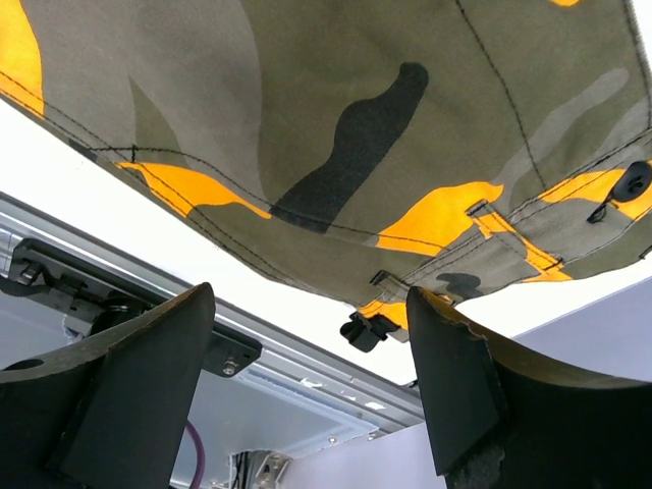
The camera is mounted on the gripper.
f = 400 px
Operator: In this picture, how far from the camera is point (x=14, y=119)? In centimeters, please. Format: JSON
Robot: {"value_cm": 20.8}
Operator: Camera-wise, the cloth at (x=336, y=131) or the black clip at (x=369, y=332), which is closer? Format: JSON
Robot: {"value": "cloth"}
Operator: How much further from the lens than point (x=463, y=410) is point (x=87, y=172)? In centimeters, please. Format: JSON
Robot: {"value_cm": 13.9}
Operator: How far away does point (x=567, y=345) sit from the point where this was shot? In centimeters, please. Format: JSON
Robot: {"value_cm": 30.7}
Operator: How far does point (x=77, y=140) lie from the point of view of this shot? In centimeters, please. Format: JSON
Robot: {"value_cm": 19.1}
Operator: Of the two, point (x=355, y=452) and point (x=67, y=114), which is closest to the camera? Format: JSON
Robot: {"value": "point (x=67, y=114)"}
